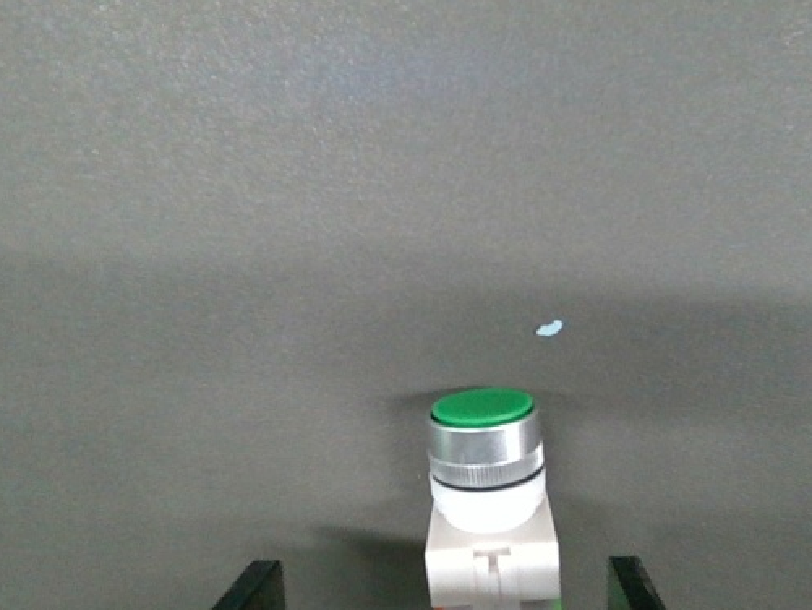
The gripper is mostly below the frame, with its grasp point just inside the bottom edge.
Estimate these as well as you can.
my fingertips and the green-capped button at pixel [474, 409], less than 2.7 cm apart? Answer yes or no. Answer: No.
